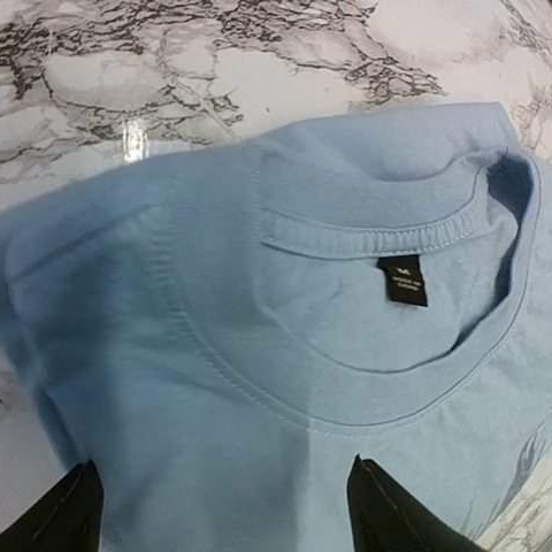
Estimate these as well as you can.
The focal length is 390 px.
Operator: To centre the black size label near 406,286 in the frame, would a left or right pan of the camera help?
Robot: right
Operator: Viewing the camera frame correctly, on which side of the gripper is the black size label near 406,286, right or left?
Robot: right
